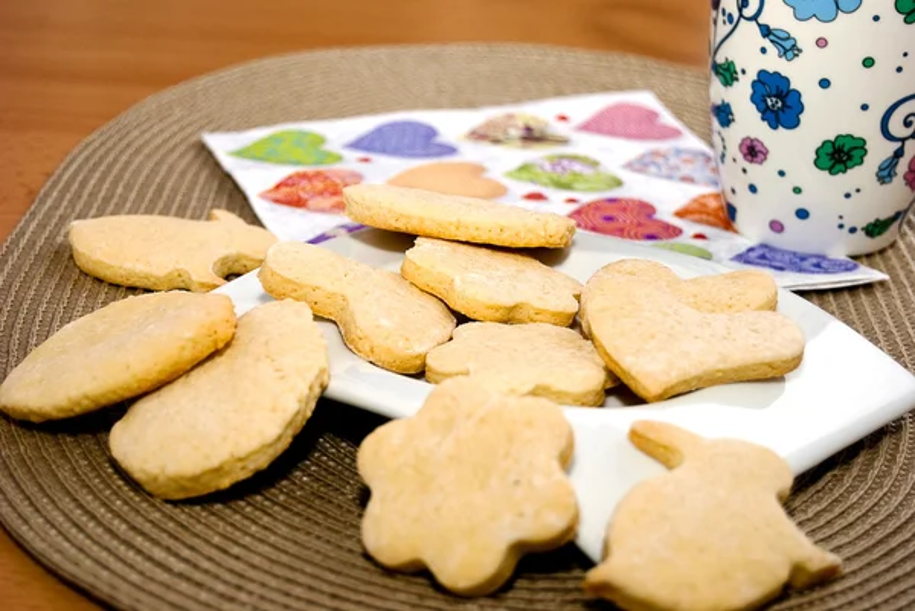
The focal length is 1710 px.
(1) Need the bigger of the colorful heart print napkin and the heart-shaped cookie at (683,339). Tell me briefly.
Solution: I'd go with the colorful heart print napkin.
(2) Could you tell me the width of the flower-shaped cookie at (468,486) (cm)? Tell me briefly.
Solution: Roughly 5.1 cm.
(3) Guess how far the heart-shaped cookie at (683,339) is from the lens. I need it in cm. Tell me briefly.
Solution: The camera is 41.2 cm from the heart-shaped cookie at (683,339).
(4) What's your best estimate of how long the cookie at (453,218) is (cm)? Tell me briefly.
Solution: It comes to about 6.2 cm.
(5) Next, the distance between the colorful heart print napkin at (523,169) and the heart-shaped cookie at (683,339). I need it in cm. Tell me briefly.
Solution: Best guess: 18.3 cm.
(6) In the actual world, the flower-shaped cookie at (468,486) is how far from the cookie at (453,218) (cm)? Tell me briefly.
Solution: About 10.1 cm apart.
